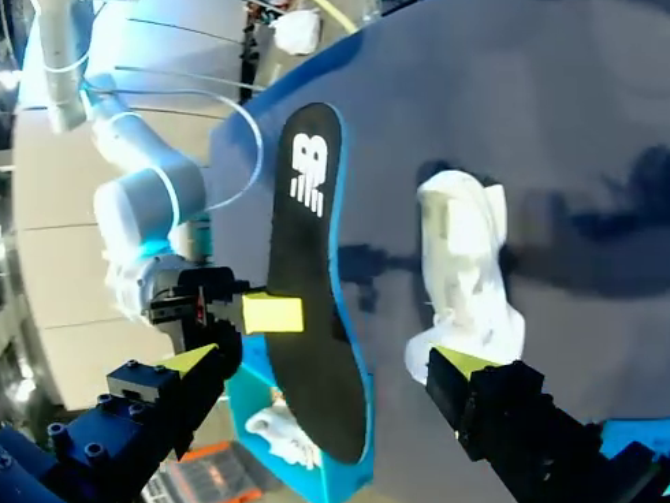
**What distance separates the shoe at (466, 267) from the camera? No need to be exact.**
11in or so.

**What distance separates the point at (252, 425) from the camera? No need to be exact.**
24in or so.

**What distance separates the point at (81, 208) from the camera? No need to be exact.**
53in or so.

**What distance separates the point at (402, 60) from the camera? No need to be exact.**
15in or so.

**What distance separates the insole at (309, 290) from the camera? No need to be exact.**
7in or so.

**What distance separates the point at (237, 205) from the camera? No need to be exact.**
31in or so.

